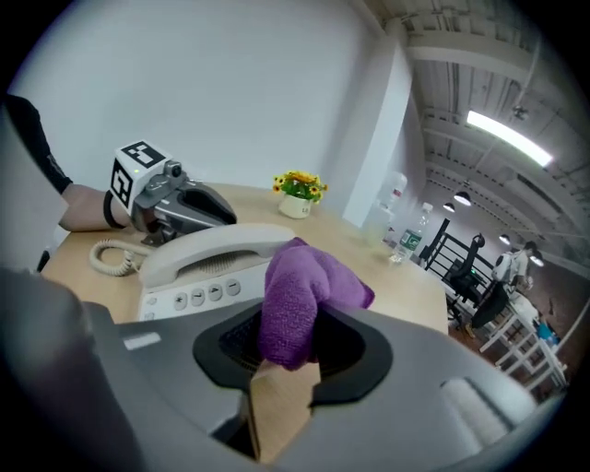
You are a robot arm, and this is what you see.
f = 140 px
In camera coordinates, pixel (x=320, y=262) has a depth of 106 mm.
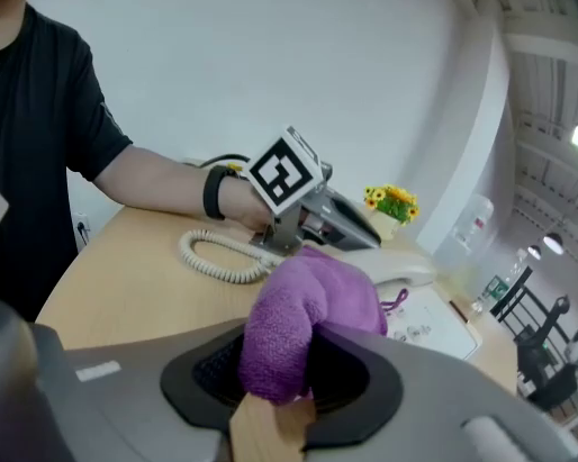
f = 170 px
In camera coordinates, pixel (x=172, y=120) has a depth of 537 mm.
